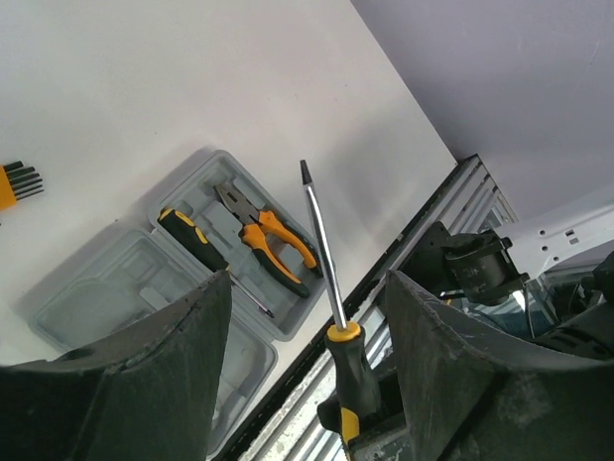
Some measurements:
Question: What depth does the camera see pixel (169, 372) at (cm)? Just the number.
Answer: 8.4

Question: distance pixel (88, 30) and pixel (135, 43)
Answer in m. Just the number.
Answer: 0.045

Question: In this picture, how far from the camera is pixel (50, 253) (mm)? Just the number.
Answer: 339

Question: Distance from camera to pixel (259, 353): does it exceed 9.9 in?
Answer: Yes.

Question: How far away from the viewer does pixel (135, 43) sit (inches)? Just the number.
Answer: 17.0

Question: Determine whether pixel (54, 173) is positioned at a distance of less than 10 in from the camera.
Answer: No.

